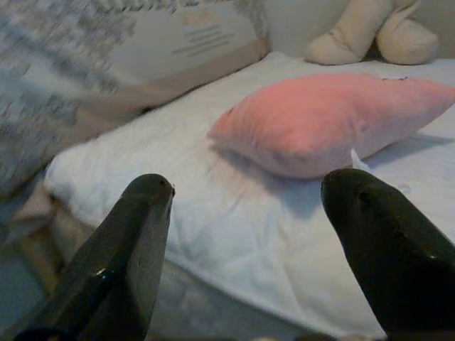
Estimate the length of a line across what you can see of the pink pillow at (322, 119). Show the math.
Real size ≈ 36.1 cm
Edges: (238, 152), (426, 80)
Apparent size = sqrt((426 - 238)^2 + (152 - 80)^2) = 201 px
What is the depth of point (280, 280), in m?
0.359
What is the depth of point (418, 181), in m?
0.461
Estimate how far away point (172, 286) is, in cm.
43.9
